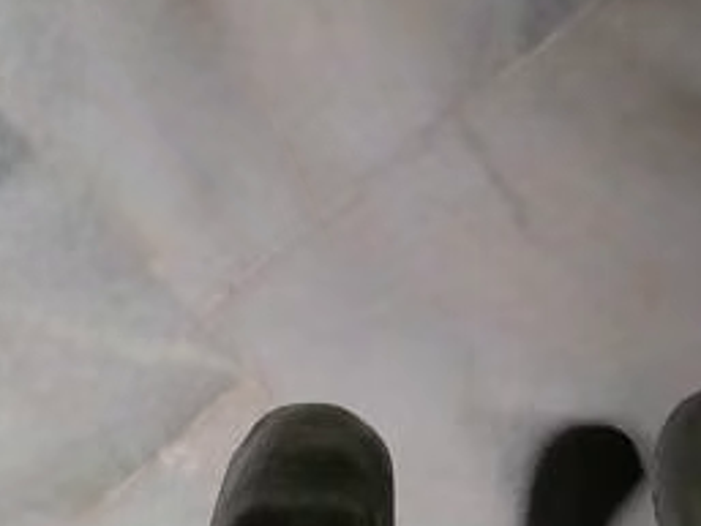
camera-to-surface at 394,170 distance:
0.642 metres
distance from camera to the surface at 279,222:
0.643 metres
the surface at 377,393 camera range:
0.625 metres
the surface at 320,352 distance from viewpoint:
0.631 metres
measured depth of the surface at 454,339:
0.626 metres
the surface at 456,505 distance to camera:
0.612 metres
